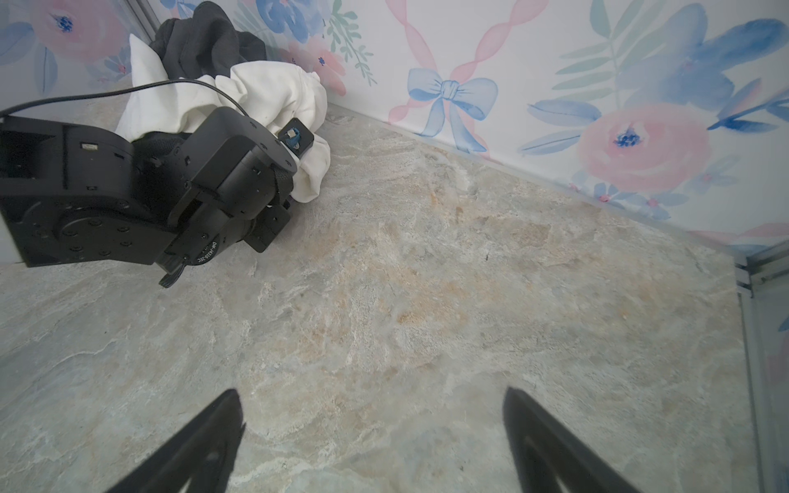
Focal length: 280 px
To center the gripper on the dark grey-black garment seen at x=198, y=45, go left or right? left
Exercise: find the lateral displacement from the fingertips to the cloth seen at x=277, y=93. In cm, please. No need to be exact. left by 12
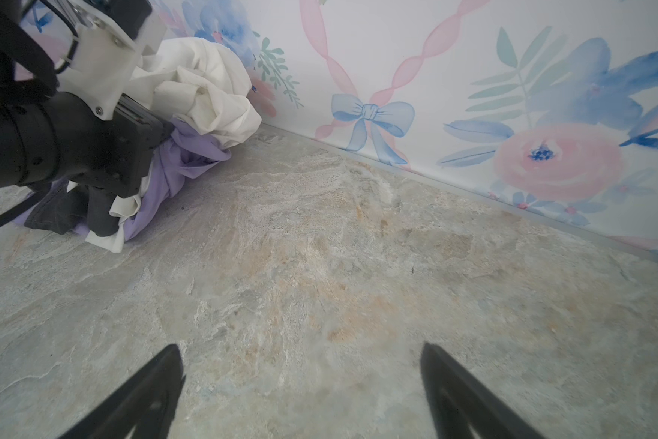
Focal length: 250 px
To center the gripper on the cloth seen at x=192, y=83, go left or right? left
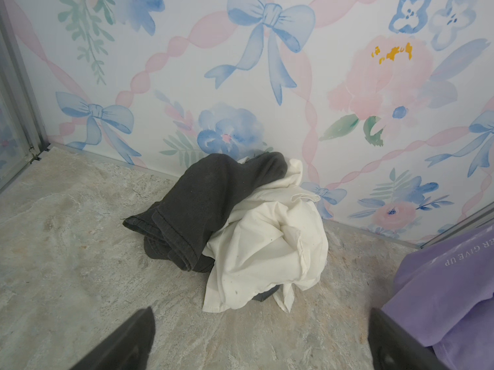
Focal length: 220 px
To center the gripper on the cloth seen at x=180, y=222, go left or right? left
